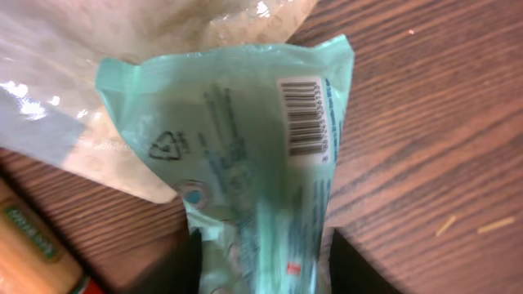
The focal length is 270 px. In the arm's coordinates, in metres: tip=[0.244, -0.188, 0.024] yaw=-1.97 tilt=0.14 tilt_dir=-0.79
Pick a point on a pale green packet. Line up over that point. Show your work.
Pale green packet: pixel (227, 113)
Where the gripper would land: (259, 241)
Error right in the image ≈ -0.010 m
Error up in the image ≈ 0.046 m
Image right, in the arm's axes = (cos(yaw), sin(yaw)) = (cos(-1.97), sin(-1.97)) = (-0.389, -0.921)
Image up, in the arm's axes = (-sin(yaw), cos(yaw)) = (0.921, -0.389)
Move = error right × image right + error up × image up = -0.010 × (-0.389, -0.921) + 0.046 × (0.921, -0.389) = (0.046, -0.009) m
Goal = tip + move = (0.244, -0.188) + (0.046, -0.009) = (0.290, -0.197) m
Distance to move = √(0.046² + (-0.009)²) = 0.047 m
Lined up to begin with (within 0.02 m)? 0.047 ≥ 0.02, so no
